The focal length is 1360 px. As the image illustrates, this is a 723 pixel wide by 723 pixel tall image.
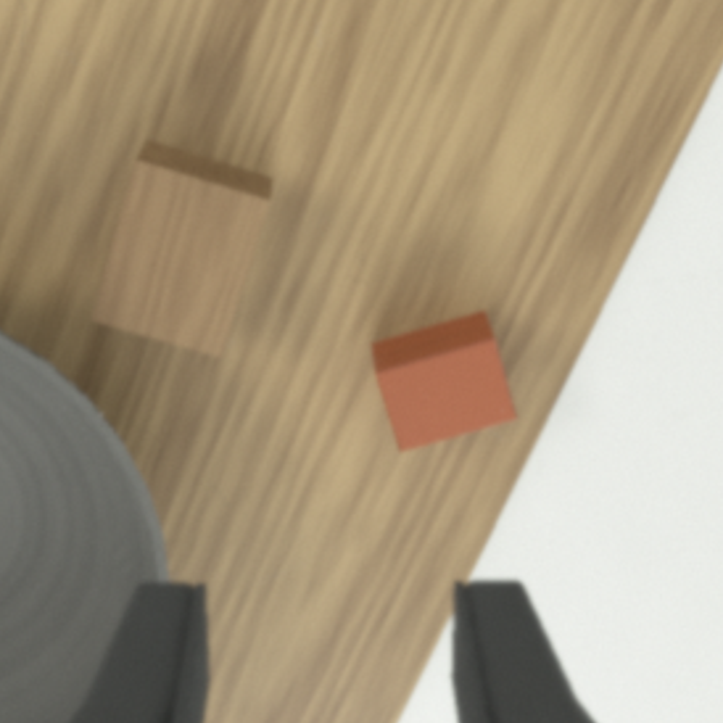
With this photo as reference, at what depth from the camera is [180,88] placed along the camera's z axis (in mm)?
382

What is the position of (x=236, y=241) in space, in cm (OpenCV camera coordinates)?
(-3.4, -3.3, 37.2)

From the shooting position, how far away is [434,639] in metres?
0.45

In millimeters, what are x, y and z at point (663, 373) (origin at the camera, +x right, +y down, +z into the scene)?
(93, 4, 422)

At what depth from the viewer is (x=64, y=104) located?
382 mm

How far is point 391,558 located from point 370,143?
13.6cm

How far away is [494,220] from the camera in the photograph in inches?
15.73

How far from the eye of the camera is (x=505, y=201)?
397 millimetres

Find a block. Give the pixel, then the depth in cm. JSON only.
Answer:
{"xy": [183, 249], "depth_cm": 37.2}

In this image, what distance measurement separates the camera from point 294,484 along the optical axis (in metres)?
0.43

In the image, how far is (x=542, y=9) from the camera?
1.238 ft

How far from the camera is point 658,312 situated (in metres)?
0.41
